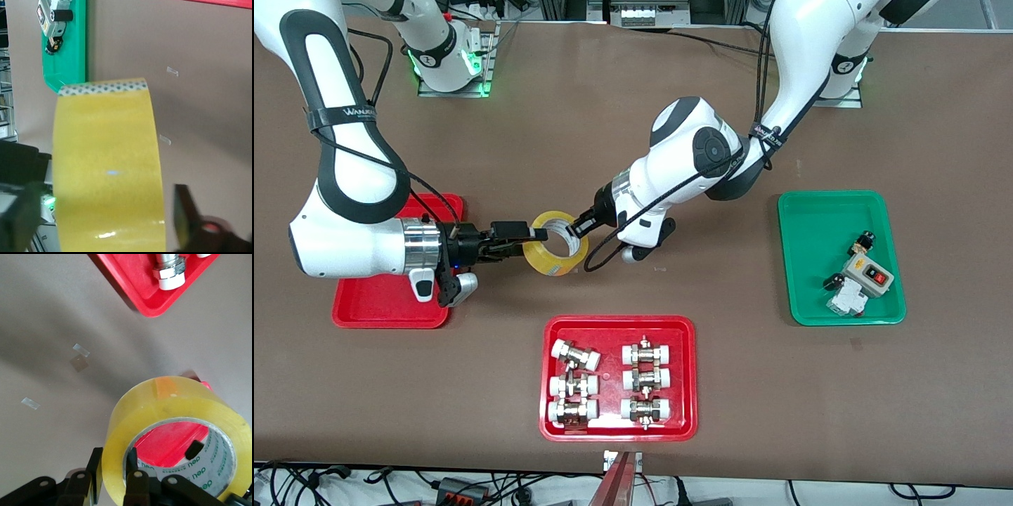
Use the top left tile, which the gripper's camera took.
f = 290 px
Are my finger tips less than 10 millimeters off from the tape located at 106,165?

No

